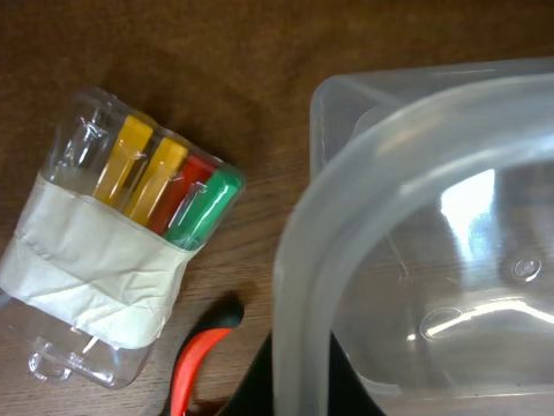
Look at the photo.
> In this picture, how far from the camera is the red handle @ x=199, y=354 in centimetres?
About 18.1 centimeters
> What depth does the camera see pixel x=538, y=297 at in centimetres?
About 16.8 centimeters
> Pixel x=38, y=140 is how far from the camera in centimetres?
About 16.9 centimeters
